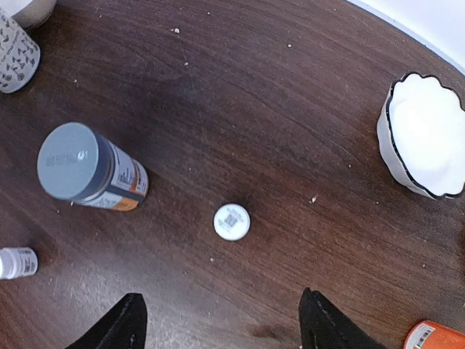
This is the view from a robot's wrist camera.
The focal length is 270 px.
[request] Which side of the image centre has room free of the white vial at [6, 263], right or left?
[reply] right
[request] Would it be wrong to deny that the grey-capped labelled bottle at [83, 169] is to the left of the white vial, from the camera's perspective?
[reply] no
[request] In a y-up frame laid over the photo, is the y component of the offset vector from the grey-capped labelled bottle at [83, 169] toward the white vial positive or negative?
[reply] negative
